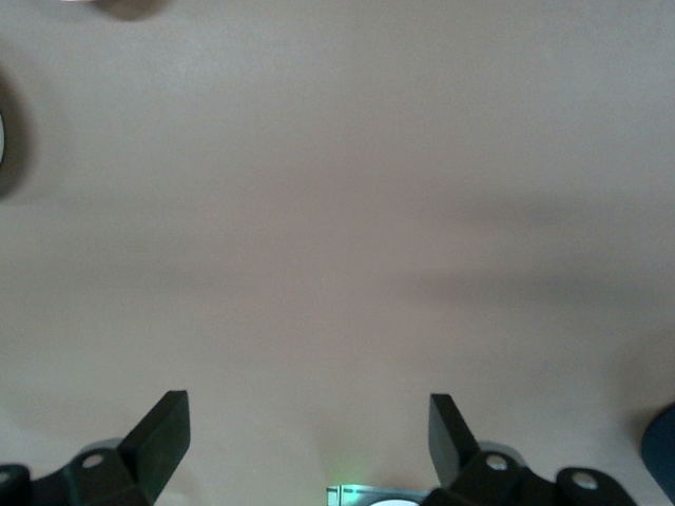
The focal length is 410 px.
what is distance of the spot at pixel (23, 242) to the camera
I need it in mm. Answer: 535 millimeters
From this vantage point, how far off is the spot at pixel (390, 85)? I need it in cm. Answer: 43.0 centimeters
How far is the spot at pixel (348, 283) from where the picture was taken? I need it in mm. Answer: 512 millimeters
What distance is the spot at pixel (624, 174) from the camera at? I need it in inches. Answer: 17.4 inches
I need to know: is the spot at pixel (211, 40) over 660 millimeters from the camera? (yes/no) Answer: No
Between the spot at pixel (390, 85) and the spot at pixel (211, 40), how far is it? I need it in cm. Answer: 19.7 centimeters
